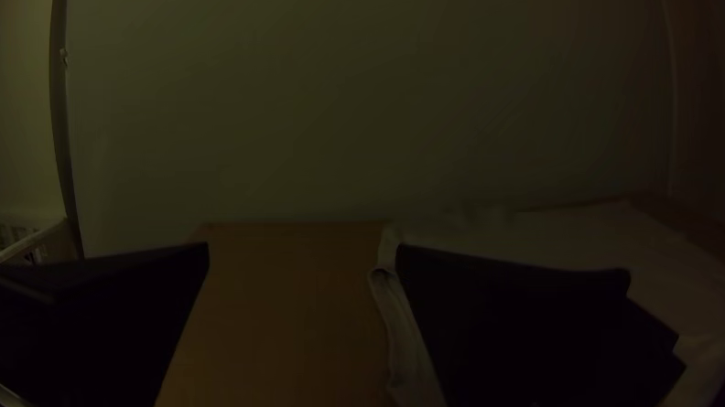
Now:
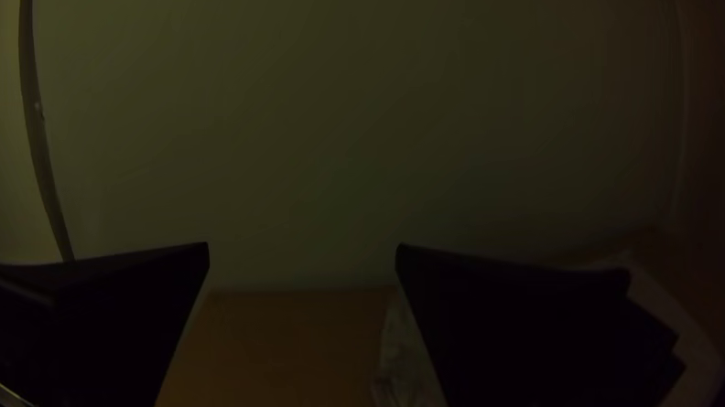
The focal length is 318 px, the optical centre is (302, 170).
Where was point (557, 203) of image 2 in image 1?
[548, 150]
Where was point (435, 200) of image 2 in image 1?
[425, 131]
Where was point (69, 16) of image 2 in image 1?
out of view
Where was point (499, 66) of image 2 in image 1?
[478, 14]
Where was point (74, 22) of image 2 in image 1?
out of view
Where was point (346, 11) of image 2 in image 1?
out of view
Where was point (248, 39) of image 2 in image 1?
out of view
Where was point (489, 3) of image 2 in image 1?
out of view
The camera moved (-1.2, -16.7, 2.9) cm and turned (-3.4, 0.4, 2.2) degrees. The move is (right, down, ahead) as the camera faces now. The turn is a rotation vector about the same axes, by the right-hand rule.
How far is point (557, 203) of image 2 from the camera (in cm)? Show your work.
In image 1: (548, 150)
Lens distortion: too large to triangulate
Depth ~ 51.1 cm
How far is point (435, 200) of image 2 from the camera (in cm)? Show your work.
In image 1: (425, 131)
Lens distortion: too large to triangulate
Depth ~ 52.1 cm
